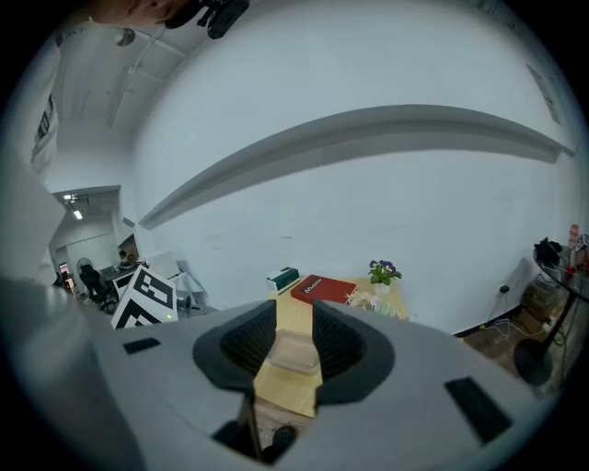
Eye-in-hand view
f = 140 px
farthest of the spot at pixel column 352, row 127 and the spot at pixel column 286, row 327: The spot at pixel column 352, row 127.
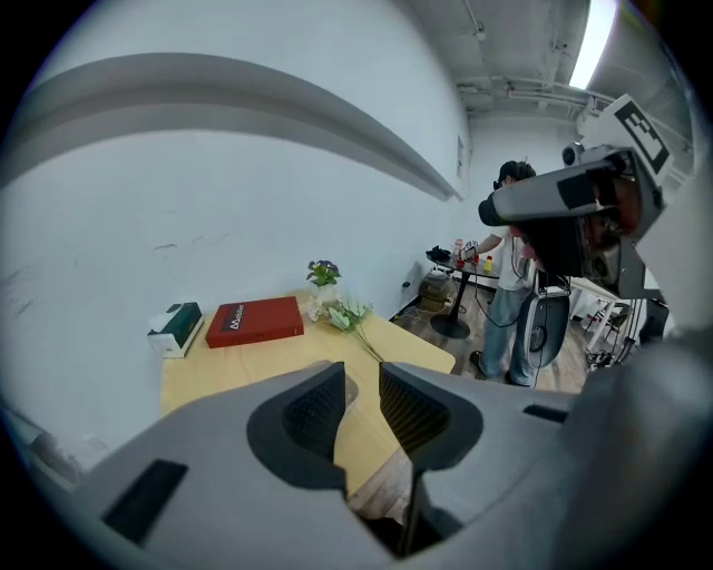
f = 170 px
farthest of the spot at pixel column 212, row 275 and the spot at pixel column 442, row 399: The spot at pixel column 212, row 275.
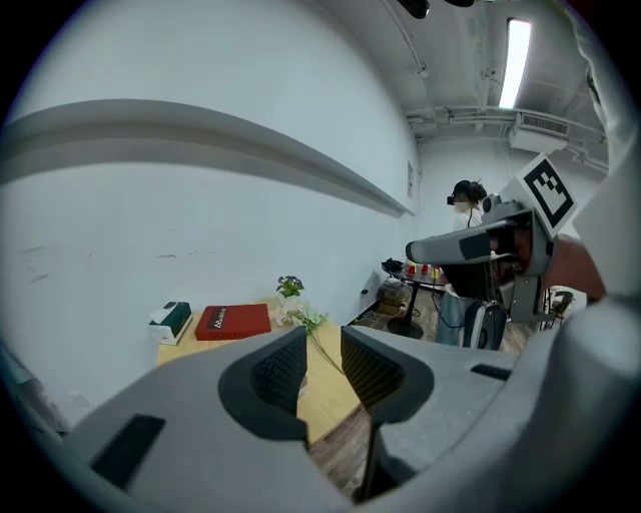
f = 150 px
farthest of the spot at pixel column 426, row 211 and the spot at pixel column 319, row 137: The spot at pixel column 426, row 211.
